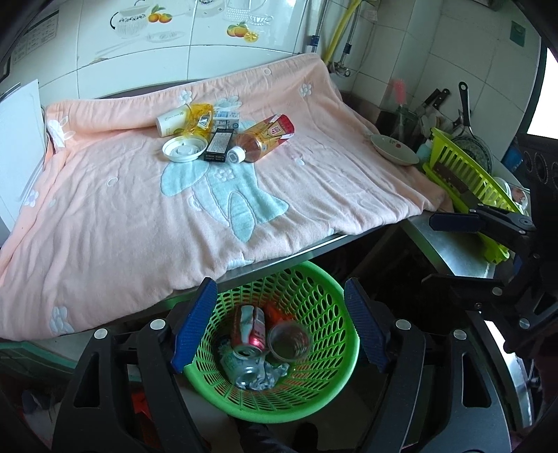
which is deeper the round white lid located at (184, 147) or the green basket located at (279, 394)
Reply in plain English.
I think the round white lid.
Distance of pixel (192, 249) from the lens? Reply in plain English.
Roughly 0.247 m.
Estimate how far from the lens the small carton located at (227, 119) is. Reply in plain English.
0.462 m.
